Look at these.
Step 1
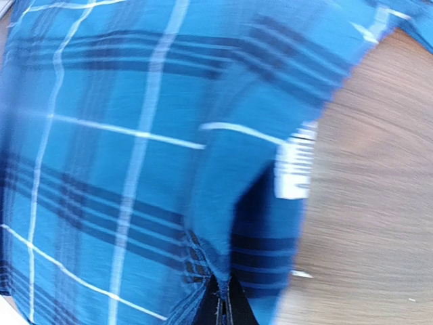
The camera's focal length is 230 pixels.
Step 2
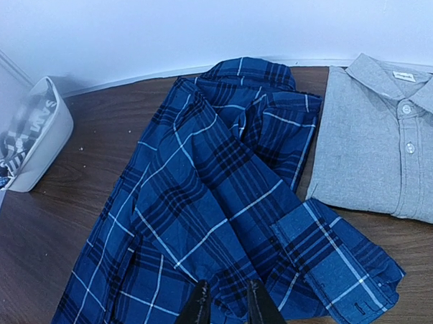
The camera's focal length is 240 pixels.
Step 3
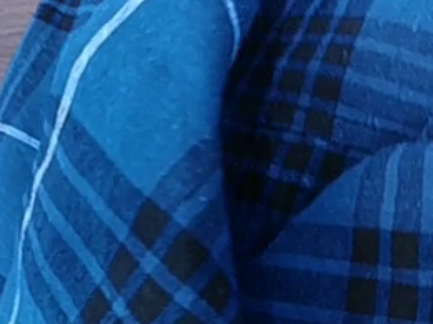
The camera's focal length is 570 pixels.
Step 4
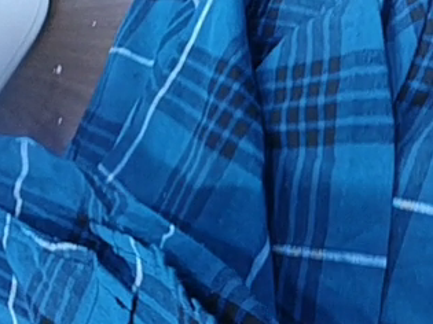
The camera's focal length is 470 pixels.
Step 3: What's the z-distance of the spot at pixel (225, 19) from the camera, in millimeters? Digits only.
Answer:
143
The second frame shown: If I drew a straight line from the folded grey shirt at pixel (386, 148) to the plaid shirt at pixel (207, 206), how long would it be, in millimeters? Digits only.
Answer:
218
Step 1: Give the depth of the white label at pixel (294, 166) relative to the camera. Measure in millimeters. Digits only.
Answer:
127
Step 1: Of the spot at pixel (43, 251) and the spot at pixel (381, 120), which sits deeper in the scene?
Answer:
spot at pixel (43, 251)
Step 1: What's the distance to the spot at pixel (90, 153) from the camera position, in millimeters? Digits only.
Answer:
153
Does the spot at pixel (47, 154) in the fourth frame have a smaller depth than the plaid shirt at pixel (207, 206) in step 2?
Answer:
Yes
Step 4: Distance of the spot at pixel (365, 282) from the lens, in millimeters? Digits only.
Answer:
159
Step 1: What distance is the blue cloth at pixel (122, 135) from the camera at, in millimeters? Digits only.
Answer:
150
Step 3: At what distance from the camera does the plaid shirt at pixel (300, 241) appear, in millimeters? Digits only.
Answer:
123
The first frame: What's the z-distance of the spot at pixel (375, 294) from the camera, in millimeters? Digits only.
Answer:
115
